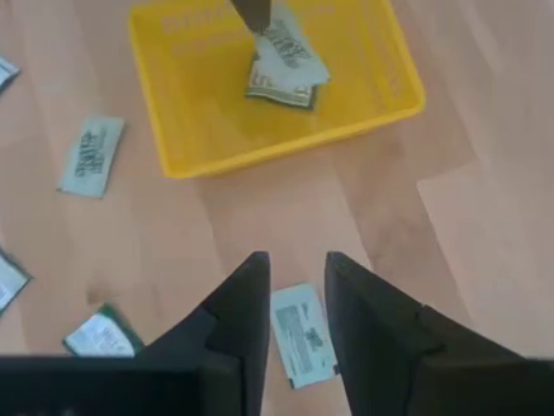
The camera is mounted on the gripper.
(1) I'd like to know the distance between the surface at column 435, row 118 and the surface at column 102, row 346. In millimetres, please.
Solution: ~273 millimetres.
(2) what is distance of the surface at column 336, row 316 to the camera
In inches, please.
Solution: ~3.8 inches.
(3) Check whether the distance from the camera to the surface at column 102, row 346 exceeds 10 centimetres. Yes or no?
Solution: Yes.
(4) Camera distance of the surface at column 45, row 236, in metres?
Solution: ~0.275 metres.
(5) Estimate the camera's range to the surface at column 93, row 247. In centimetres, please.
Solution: ~27.4 centimetres.
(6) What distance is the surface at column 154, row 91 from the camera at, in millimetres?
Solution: ~238 millimetres.
